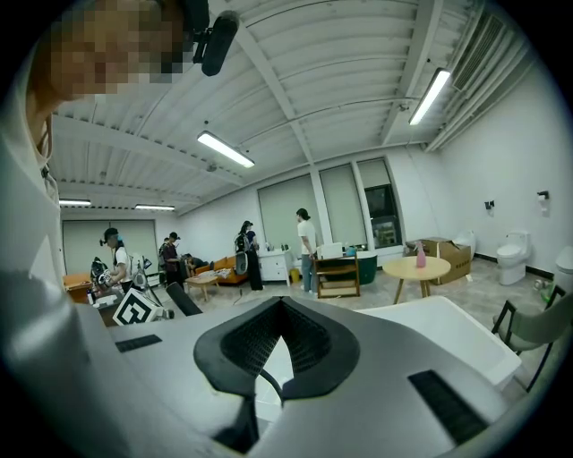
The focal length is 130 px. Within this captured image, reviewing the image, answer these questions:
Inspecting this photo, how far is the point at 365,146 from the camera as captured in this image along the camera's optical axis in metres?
2.415

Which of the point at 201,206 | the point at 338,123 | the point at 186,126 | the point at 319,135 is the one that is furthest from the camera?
the point at 201,206

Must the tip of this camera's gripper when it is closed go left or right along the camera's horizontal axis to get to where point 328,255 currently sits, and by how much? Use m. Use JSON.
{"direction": "right", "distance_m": 0.694}

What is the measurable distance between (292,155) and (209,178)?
6.799 feet

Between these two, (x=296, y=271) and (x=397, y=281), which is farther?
(x=296, y=271)

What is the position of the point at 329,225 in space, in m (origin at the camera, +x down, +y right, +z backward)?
(-0.091, 1.005, -2.945)

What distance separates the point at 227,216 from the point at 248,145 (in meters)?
2.249

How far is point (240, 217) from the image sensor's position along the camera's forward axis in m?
3.695

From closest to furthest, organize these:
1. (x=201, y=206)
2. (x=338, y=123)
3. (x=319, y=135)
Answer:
(x=338, y=123), (x=319, y=135), (x=201, y=206)

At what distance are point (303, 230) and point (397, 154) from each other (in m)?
2.899

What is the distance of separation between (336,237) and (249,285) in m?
2.377

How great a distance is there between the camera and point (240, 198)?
3692 mm

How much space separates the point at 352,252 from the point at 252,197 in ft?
9.168

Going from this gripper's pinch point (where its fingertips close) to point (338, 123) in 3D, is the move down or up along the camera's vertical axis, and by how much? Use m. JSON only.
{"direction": "up", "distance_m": 1.876}

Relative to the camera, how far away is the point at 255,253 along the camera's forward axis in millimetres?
2842

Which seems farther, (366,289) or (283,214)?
(283,214)

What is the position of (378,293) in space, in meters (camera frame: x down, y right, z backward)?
(0.989, 1.453, -1.733)

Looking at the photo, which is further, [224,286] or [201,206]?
[201,206]

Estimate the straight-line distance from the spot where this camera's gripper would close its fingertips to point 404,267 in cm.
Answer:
134.2

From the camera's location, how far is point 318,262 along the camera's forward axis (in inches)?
90.59

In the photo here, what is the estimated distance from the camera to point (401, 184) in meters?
2.348

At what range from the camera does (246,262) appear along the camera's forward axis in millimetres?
2752

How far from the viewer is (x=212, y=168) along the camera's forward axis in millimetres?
2081

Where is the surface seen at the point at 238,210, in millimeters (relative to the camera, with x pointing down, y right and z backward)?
(-547, -1290, -3711)

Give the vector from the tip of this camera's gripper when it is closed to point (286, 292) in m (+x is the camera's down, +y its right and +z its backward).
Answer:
(1.160, 0.062, -2.397)

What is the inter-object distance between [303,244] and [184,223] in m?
4.782

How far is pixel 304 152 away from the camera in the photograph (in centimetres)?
246.9
